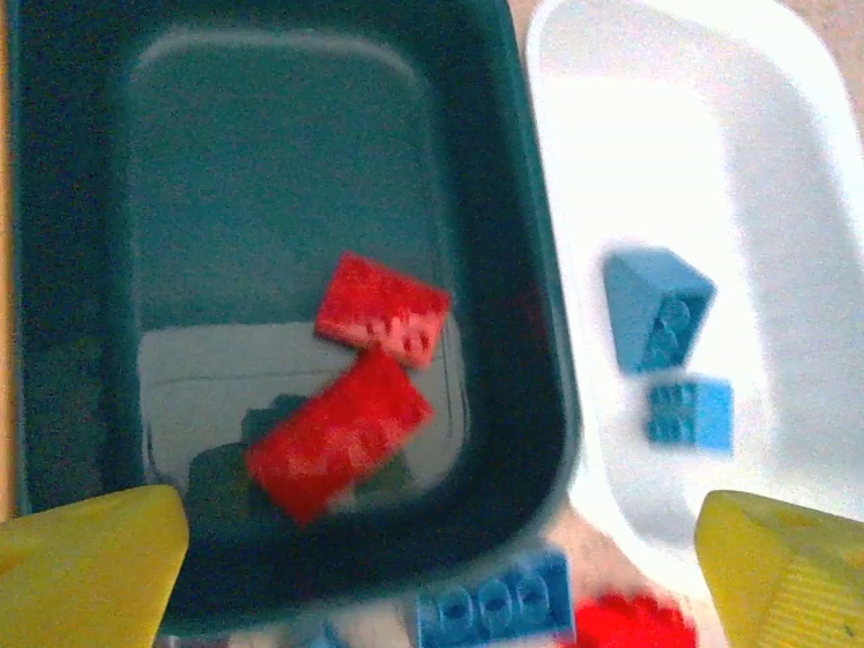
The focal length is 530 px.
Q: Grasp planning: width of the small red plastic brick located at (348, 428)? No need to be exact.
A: Around 35 mm
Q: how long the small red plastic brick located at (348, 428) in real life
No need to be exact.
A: Around 65 mm
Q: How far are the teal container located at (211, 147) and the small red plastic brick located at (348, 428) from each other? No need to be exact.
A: Around 132 mm
